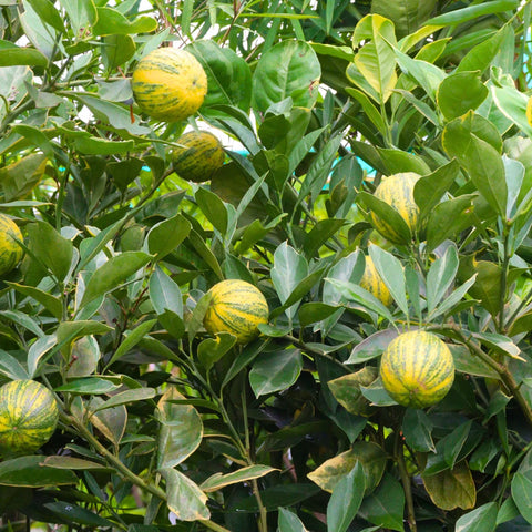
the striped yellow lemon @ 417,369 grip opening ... 0.061 m
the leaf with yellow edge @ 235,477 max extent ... 0.069 m
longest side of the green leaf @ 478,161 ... 0.087 m
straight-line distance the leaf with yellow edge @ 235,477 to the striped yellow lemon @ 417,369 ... 0.203 m
